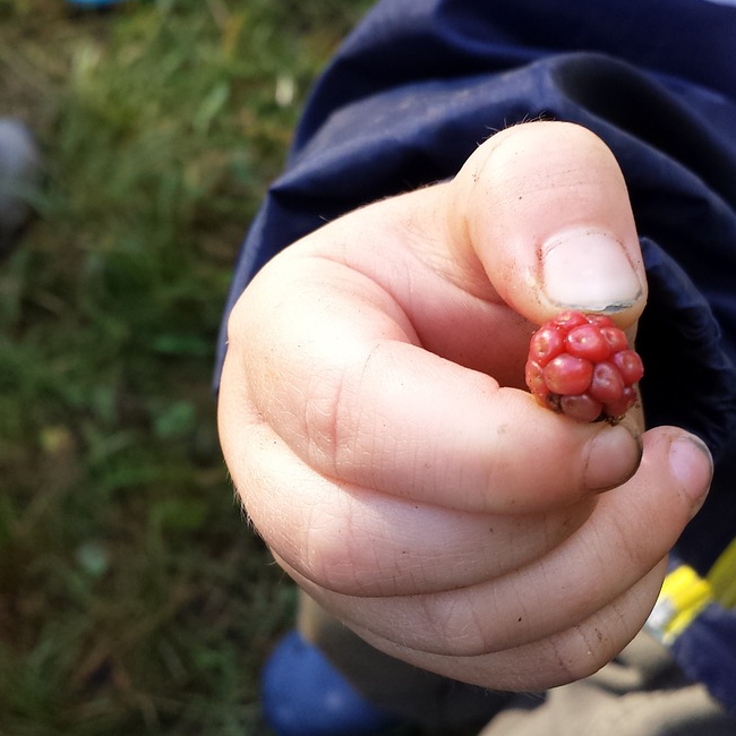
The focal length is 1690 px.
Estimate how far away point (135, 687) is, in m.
1.072
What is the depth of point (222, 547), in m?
1.137
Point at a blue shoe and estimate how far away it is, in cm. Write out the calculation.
Pixel: (315, 699)
Edges: (264, 666), (370, 735)
Span in pixels = sqrt((370 - 264)^2 + (735 - 666)^2) = 126 px
Actual span: about 7.9 cm
Distance from the camera = focal length * actual span / span in pixels = 1690 * 7.9 / 126 = 106.0 cm
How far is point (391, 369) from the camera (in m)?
0.603
